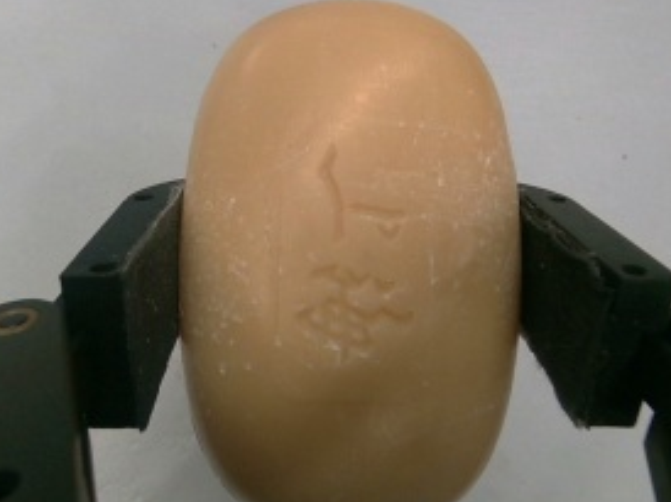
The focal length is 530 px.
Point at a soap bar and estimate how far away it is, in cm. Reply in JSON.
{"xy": [351, 236], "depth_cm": 8.0}
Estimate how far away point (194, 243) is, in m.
0.09
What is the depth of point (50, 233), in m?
0.17
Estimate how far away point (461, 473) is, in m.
0.09
